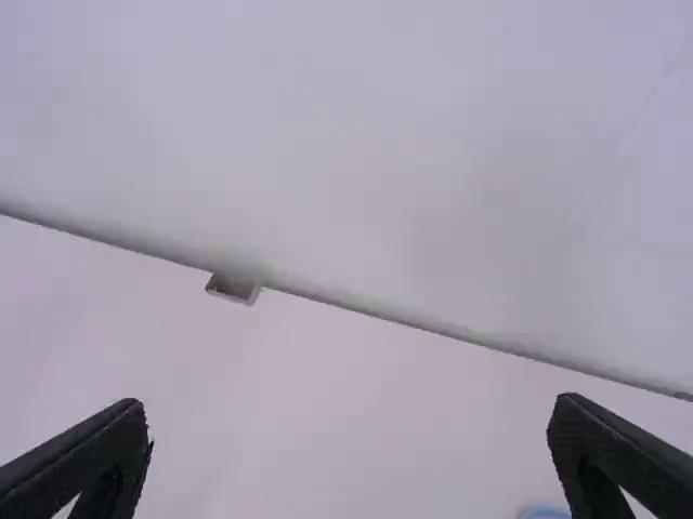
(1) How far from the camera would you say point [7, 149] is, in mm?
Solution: 500 mm or so.
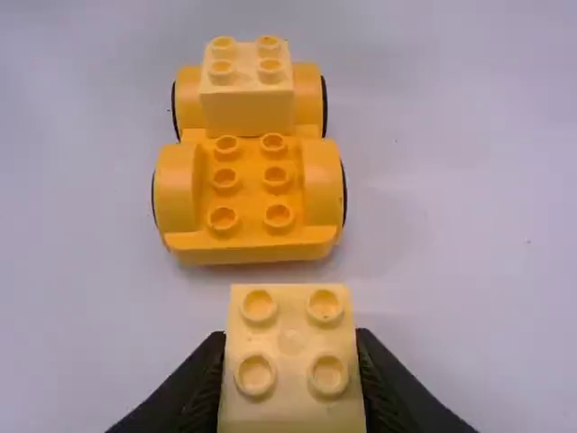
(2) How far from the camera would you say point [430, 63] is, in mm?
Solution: 202 mm or so.
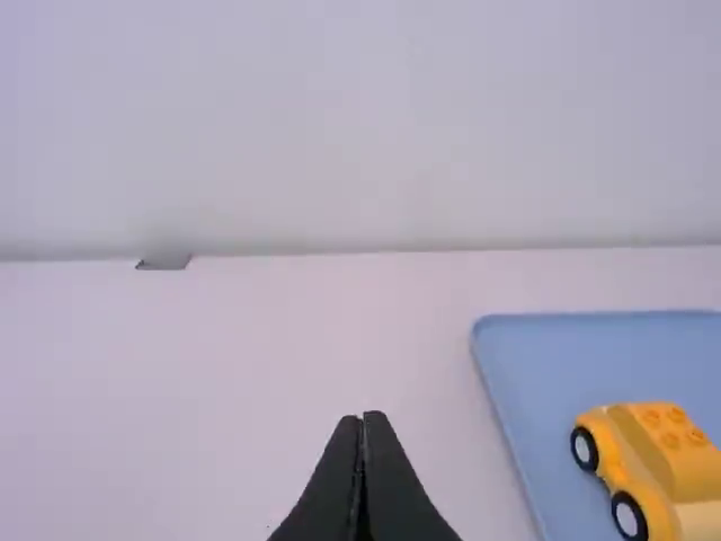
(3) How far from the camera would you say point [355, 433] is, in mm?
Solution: 82 mm or so.
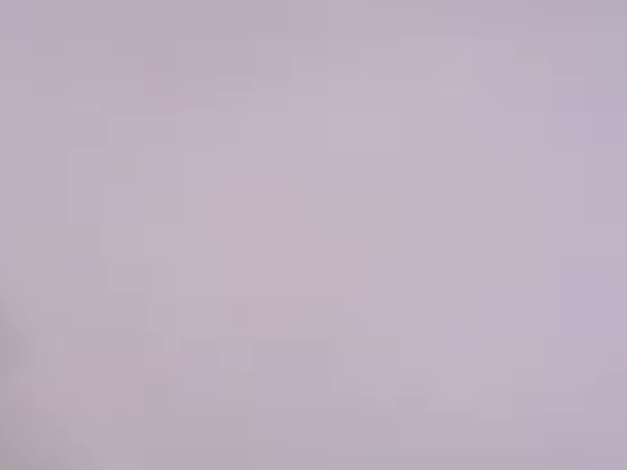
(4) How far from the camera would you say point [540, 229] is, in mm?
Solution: 288 mm or so.
